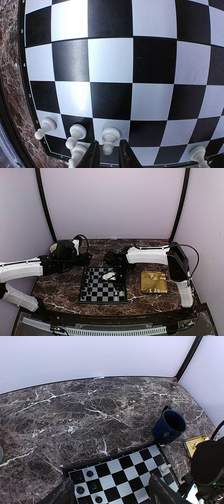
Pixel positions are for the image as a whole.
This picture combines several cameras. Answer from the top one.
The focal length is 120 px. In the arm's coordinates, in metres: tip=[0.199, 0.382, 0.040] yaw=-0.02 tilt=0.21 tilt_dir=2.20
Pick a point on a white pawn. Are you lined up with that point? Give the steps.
White pawn: pixel (111, 134)
Spot straight below the gripper: (109, 145)
Gap right in the image ≈ 0.002 m
Gap up in the image ≈ 0.009 m
Image right, in the arm's axes = (cos(yaw), sin(yaw)) = (cos(-0.02), sin(-0.02)) = (1.000, -0.020)
Image up, in the arm's axes = (-sin(yaw), cos(yaw)) = (0.020, 1.000)
Move = gap right × image right + gap up × image up = 0.002 × (1.000, -0.020) + 0.009 × (0.020, 1.000) = (0.002, 0.009) m
New position = tip + move = (0.199, 0.382) + (0.002, 0.009) = (0.201, 0.391) m
Distance to move = √(0.002² + 0.009²) = 0.009 m
Lined up (within 0.02 m)? 0.009 < 0.02, so yes
